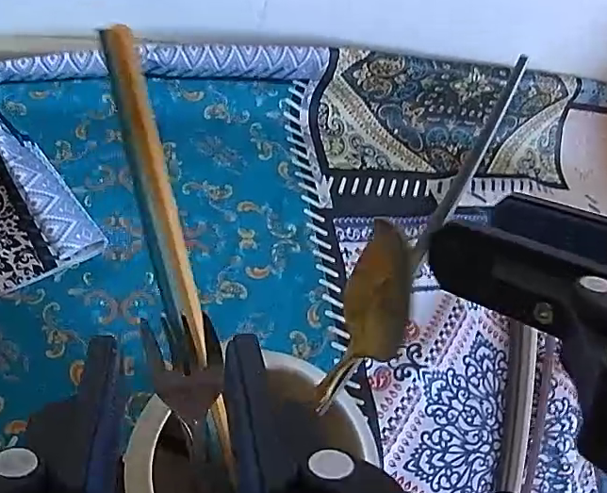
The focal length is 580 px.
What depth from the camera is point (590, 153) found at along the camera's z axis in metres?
0.50

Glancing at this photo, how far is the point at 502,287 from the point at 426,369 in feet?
0.72

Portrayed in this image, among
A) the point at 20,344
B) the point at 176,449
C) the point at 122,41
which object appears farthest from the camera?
the point at 20,344

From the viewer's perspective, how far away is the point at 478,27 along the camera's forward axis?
395 mm

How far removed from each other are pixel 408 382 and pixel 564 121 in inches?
11.77

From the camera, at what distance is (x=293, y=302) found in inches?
13.37

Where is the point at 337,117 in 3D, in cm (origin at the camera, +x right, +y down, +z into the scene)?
(2.7, -9.5, 42.2)

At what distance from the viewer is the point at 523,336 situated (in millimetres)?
377

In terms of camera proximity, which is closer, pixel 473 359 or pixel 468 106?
pixel 473 359

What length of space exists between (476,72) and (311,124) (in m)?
0.14

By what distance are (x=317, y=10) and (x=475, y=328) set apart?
0.760 feet

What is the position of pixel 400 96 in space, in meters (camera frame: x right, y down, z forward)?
(0.075, -0.110, 0.422)

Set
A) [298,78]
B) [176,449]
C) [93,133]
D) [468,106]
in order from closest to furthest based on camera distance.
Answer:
[176,449], [93,133], [298,78], [468,106]

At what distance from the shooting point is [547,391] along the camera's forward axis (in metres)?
0.36

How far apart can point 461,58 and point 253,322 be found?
258 millimetres

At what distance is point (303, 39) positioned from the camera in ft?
1.24

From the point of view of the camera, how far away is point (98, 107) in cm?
36.1

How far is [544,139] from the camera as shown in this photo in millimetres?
487

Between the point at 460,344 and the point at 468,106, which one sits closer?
the point at 460,344

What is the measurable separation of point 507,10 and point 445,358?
9.74 inches

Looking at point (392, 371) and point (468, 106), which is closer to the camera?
point (392, 371)

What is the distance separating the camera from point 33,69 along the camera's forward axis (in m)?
0.31

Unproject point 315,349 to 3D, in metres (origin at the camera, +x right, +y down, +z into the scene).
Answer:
(0.008, 0.058, 0.328)
